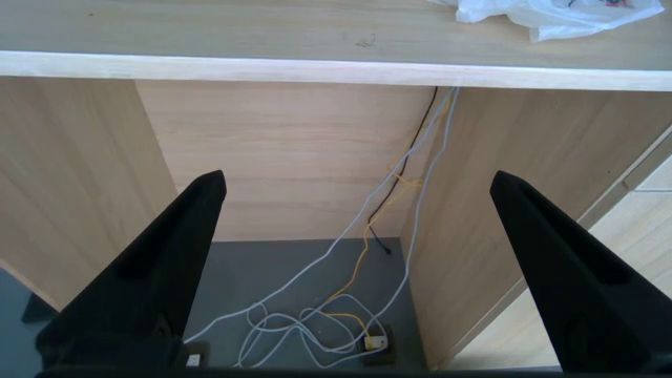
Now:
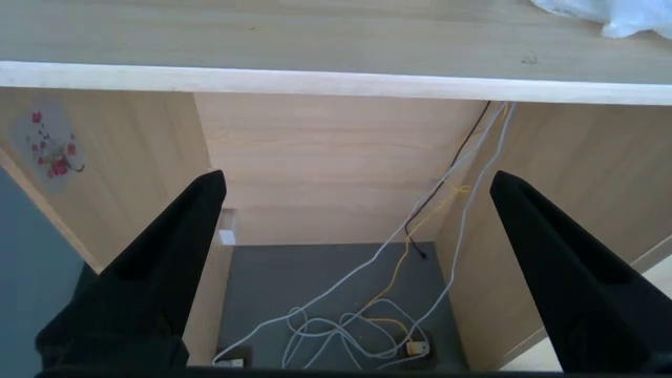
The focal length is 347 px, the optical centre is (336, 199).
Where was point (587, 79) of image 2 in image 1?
[412, 55]
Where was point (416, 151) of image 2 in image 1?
[368, 145]
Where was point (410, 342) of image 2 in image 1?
[367, 337]
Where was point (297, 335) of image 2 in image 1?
[256, 330]
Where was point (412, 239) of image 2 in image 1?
[375, 235]
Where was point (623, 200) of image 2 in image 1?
[540, 187]
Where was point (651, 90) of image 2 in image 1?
[478, 66]
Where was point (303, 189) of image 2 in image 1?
[260, 184]
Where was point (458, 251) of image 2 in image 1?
[417, 245]
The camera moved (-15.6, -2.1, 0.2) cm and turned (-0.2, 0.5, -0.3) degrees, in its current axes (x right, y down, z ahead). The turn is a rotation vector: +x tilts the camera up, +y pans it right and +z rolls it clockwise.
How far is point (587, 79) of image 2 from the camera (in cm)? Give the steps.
Match in image 1: (412, 55)
Lens distortion: small
Corrected for the turn = (412, 55) rotated by (0.2, -0.5, 0.3) degrees = (410, 54)
Disparity in x = 410 - 587 = -177 px
Pixels from centre = 410 - 336 = 74 px
Depth = (focal length * move right - pixels from centre * move ahead) / disparity = (347 * (-15.6) - 74 * 0.2) / (-177) = (-5413.2 - 14.8) / (-177) = -5428 / (-177) = 30.7 cm
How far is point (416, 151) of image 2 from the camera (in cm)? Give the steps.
Match in image 1: (368, 145)
Lens distortion: small
Corrected for the turn = (368, 145) rotated by (0.2, -0.5, 0.3) degrees = (365, 144)
Disparity in x = 365 - 416 = -51 px
Pixels from centre = 365 - 336 = 29 px
Depth = (focal length * move right - pixels from centre * move ahead) / disparity = (347 * (-15.6) - 29 * 0.2) / (-51) = (-5413.2 - 5.8) / (-51) = -5419 / (-51) = 106.3 cm
